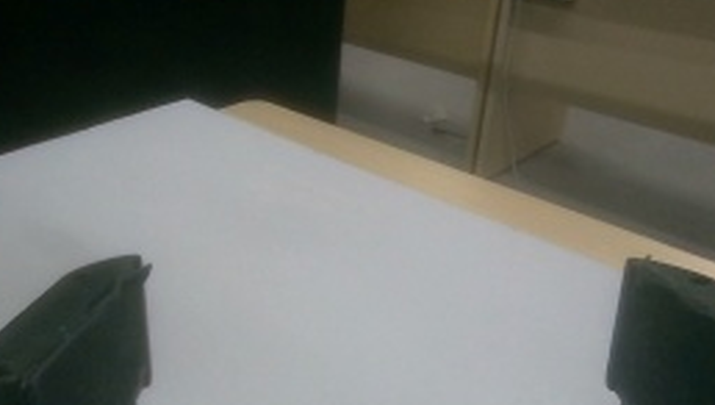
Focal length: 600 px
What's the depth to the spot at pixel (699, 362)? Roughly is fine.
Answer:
approximately 8 cm
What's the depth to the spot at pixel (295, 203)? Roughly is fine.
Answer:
approximately 47 cm
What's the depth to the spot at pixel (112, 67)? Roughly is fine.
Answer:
approximately 135 cm
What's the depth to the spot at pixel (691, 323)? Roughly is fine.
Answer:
approximately 8 cm
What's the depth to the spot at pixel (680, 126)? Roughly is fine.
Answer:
approximately 154 cm
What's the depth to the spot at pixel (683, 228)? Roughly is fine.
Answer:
approximately 179 cm
